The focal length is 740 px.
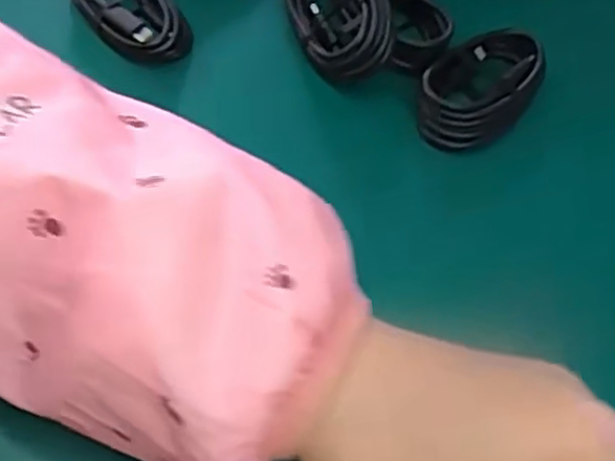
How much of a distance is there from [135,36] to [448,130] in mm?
161

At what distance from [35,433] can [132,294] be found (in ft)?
0.435

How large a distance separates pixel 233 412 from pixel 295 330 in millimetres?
26

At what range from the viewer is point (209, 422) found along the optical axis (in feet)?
0.613

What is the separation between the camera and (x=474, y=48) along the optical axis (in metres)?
0.411

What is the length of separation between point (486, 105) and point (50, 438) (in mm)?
254

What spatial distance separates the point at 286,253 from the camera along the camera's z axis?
0.199 m

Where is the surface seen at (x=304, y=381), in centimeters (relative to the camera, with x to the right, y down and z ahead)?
(-0.1, 4.0, 19.7)

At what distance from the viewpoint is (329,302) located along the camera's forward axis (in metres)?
0.199

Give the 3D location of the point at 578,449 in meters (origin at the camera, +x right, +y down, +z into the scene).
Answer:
(0.065, 0.055, 0.198)

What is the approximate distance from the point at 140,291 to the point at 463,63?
269mm

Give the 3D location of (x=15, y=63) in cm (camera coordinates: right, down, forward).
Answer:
(-8.7, -5.0, 21.0)

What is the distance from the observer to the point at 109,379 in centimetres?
20.1

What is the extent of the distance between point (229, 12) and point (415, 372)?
25.2cm

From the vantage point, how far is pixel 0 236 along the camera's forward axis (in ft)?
0.640

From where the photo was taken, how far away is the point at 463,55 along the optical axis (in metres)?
0.404

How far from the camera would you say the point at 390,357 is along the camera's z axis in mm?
214

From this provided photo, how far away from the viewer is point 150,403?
19.5cm
